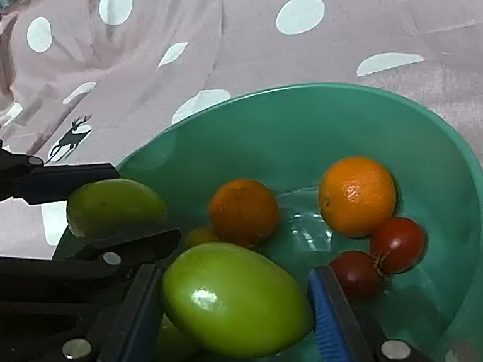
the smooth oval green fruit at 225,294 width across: 4 cm
